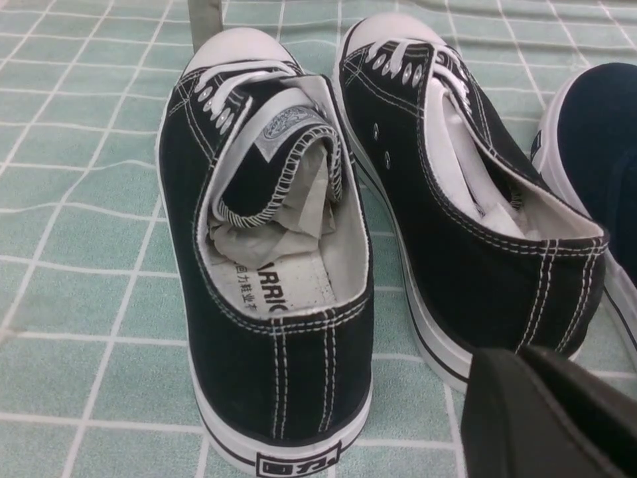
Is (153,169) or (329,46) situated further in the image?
(329,46)

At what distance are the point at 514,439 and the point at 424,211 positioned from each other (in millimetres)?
157

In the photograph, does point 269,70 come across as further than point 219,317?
Yes

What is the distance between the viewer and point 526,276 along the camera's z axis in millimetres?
204

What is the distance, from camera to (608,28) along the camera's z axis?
0.510m

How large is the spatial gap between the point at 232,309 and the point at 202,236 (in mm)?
42

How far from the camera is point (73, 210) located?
310 mm

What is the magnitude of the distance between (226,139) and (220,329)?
0.295 ft

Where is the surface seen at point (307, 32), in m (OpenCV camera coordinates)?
(-0.009, -0.161, 0.472)

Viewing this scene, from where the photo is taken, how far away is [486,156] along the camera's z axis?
259 millimetres

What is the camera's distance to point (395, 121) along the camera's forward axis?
27.8 cm

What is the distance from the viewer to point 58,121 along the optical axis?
1.215 feet

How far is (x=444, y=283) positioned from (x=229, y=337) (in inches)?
3.64

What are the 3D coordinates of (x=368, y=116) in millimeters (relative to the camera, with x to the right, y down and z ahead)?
(25, -63, 310)

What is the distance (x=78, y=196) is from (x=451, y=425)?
0.724 feet

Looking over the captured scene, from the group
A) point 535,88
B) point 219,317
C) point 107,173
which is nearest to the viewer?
point 219,317

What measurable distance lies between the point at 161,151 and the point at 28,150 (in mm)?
108

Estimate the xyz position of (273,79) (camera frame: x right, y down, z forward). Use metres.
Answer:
(-0.021, -0.073, 0.273)

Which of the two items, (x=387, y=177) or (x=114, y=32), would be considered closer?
(x=387, y=177)

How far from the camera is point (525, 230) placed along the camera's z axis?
245 millimetres

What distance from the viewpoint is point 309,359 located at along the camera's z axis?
17.4cm

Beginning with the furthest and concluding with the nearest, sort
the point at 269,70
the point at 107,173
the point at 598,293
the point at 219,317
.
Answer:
the point at 107,173 > the point at 269,70 > the point at 598,293 > the point at 219,317

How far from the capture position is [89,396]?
0.234 metres
